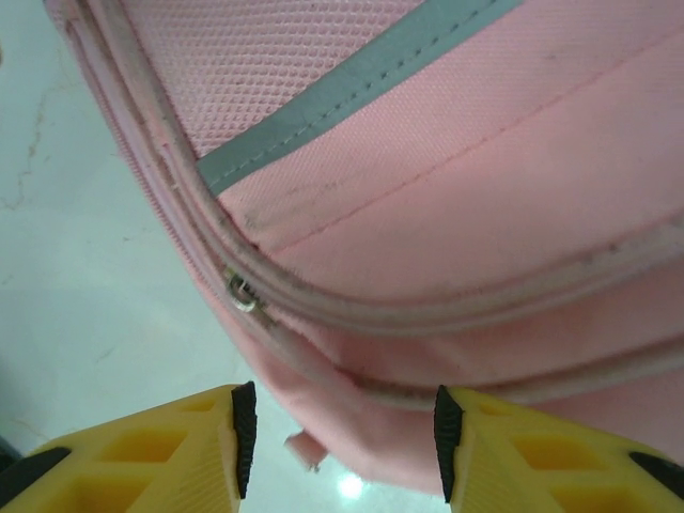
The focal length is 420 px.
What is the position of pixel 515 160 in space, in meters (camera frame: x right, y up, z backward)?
(0.038, 0.021, -0.091)

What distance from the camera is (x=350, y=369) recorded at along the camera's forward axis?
0.385ft

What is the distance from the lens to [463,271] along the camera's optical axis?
9.9 cm

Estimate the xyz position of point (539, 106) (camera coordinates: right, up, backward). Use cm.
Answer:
(4.2, 3.1, -8.7)

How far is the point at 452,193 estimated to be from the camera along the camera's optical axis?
96mm

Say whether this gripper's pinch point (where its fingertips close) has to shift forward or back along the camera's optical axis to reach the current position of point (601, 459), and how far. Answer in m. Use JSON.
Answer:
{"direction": "back", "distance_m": 0.032}

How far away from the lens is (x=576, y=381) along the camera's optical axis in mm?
99

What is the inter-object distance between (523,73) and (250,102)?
0.060 m

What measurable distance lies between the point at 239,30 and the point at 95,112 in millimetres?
235

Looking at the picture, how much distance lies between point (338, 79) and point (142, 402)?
242mm

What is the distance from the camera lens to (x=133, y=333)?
26.1 cm

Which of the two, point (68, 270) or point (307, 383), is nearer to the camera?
point (307, 383)

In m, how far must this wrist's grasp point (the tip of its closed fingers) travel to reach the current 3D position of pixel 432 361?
0.028

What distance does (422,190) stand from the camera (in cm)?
9.7

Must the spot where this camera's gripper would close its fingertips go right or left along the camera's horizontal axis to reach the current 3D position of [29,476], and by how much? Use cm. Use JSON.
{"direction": "left", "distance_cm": 4.4}

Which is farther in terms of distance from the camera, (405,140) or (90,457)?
(405,140)

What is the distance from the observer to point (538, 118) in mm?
87

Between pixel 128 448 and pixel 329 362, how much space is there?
2.27 inches

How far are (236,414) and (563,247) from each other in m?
0.077

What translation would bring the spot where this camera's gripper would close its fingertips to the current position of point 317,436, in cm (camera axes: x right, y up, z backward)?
(-0.8, -2.0, -3.2)

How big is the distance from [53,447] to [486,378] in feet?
0.302

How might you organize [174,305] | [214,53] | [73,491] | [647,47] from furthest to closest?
[174,305]
[214,53]
[647,47]
[73,491]

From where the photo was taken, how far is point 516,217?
0.306 ft

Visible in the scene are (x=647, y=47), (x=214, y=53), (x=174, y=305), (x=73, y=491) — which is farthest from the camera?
(x=174, y=305)

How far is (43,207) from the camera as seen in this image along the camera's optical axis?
0.953 ft

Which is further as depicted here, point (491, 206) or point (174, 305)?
point (174, 305)

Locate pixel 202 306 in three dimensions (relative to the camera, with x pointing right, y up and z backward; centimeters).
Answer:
(-8.1, -2.9, -24.6)
